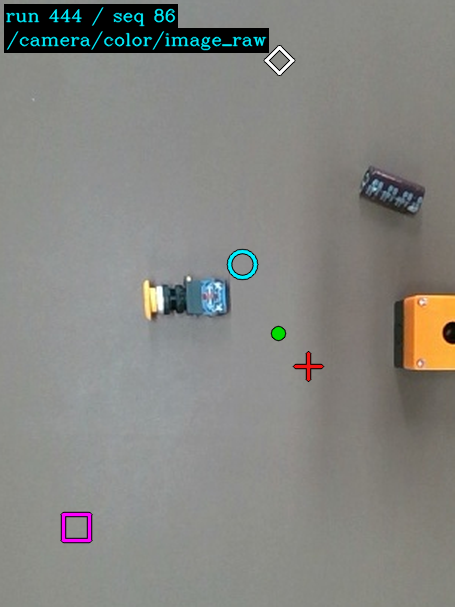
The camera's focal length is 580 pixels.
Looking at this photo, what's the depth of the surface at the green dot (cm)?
59.5

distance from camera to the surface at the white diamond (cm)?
61.7

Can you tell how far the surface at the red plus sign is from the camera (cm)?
59.3

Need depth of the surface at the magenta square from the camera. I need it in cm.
57.1

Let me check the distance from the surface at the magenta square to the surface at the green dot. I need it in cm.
28.0

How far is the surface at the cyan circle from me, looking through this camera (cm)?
59.9

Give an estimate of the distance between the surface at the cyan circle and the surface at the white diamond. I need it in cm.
21.5

